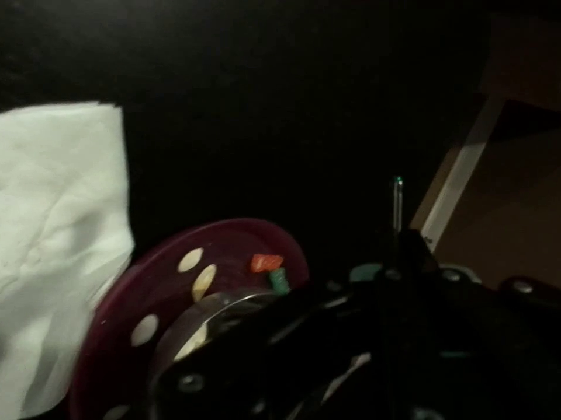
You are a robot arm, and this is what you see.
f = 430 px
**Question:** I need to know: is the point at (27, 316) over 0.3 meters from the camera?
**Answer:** No.

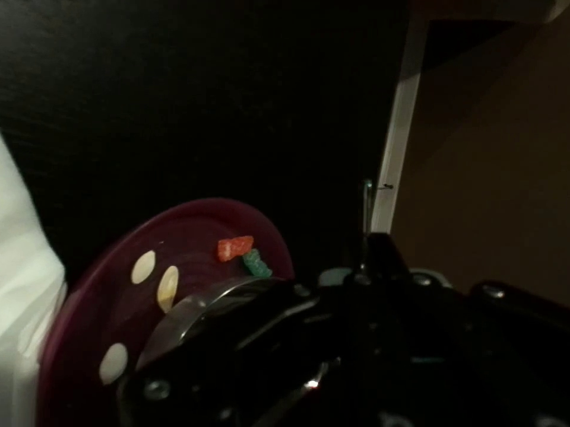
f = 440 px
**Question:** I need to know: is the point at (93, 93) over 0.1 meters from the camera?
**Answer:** Yes.

